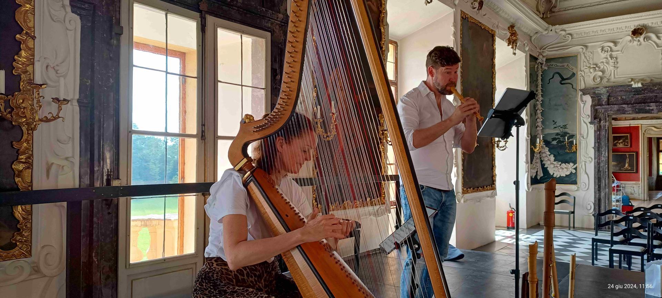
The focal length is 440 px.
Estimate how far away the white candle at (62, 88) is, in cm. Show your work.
Edge pixels: (62, 77), (61, 98)
Physical size ≈ 10.8 cm
Apparent size = √((62 − 61)² + (98 − 77)²) = 21 px
Distance from the camera = focal length × physical size ÷ apparent size = 440 × 10.8 ÷ 21 = 226.3 cm
